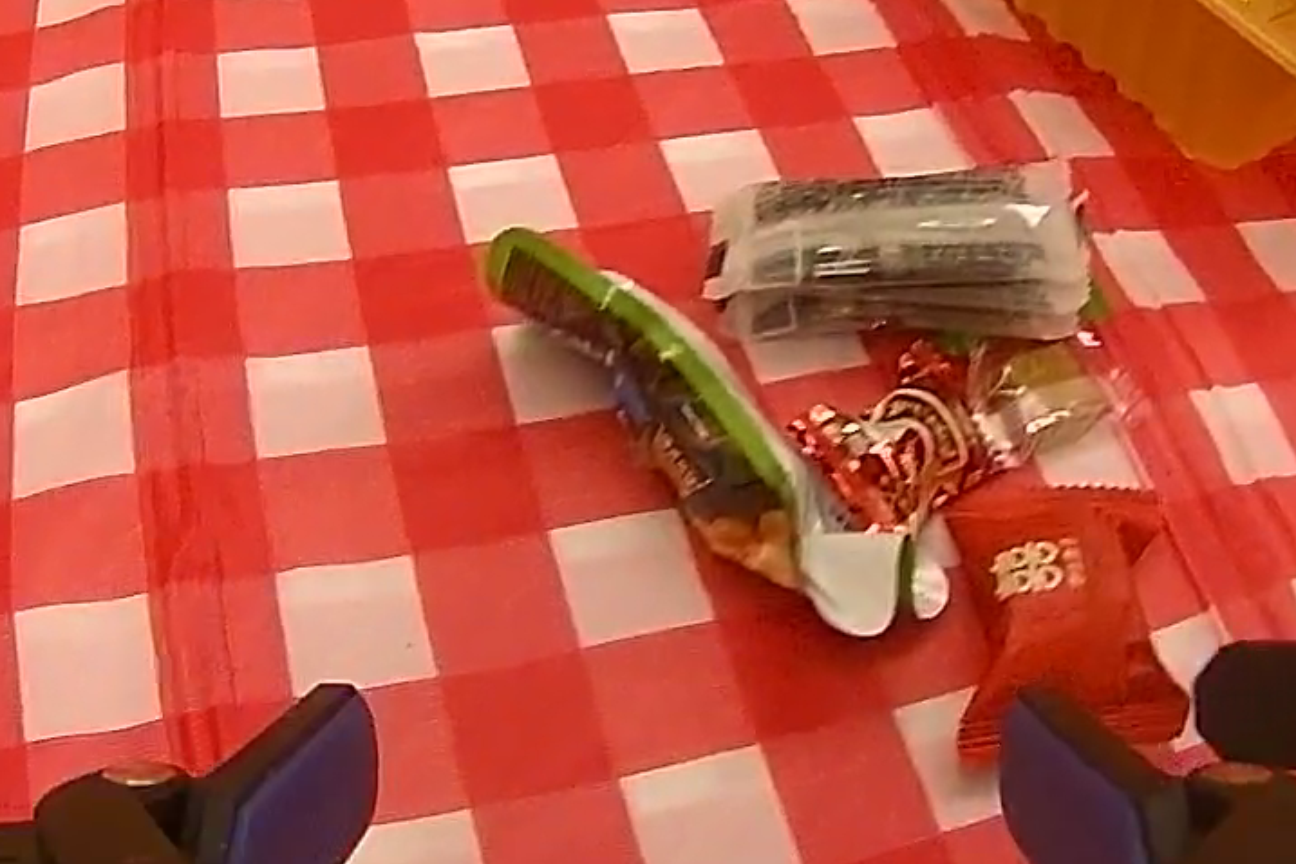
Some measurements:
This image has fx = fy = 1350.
Question: In OpenGL-style texture coordinates with v = 0 at the bottom of the image, which has the smaller v, the grey packet at column 897, row 257 or the shiny red candy at column 888, row 449?
Answer: the shiny red candy

Question: To get the shiny red candy at column 888, row 449 more centred, should the arm rotate the camera a bit right?
Answer: yes

